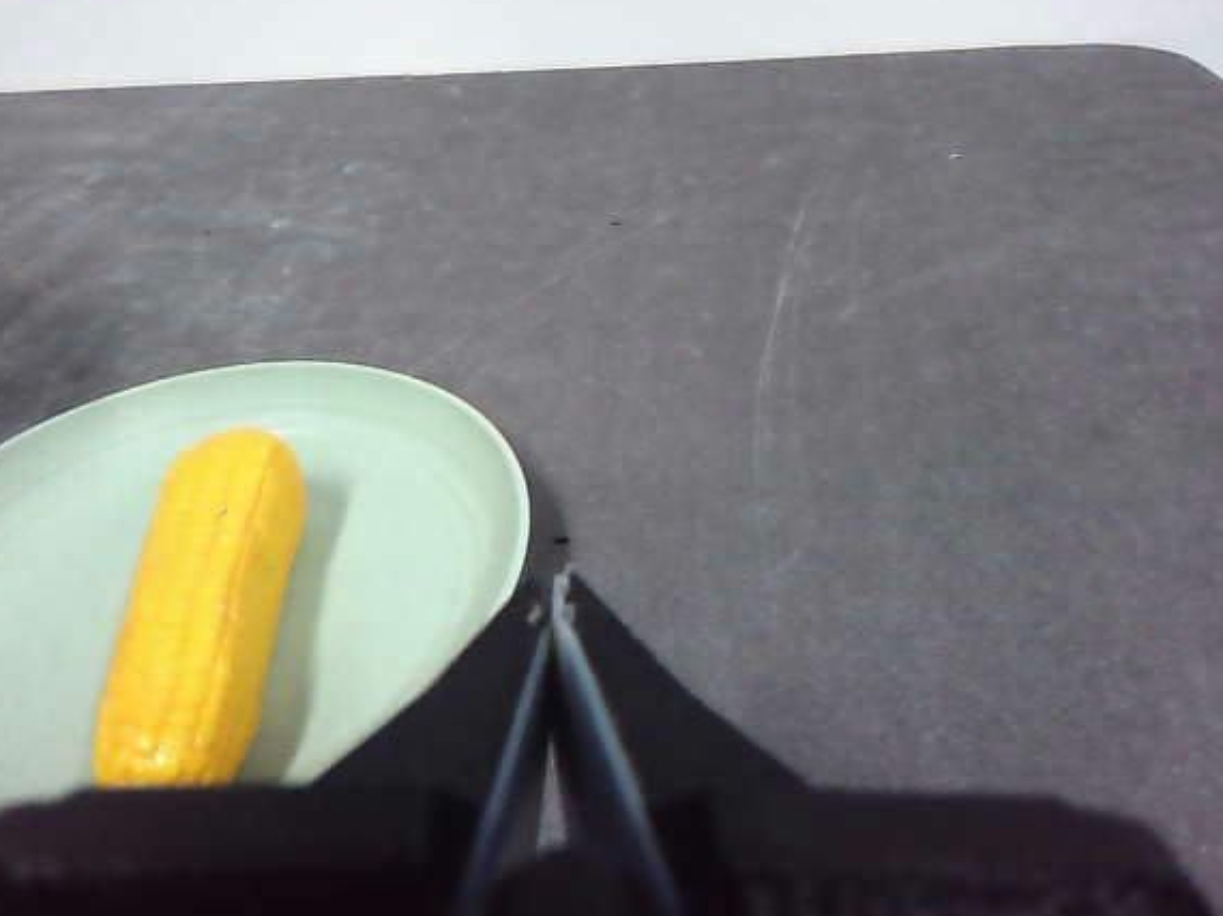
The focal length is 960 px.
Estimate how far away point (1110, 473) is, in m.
0.319
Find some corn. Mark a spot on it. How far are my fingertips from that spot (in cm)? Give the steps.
Where the fingertips would meet: pixel (552, 599), depth ≈ 13.4 cm
Corn: pixel (185, 678), depth ≈ 23.0 cm
Ahead = object depth − fingertip depth = 23.0 − 13.4 = 9.6 cm
Right of the fingertips ≈ -8.7 cm
Down from the fingertips ≈ 3.7 cm
Straight-line distance = √(ahead² + right² + down²) = √(9.6² + (-8.7)² + 3.7²) = 13.5 cm
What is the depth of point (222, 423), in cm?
35.8
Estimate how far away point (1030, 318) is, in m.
0.399
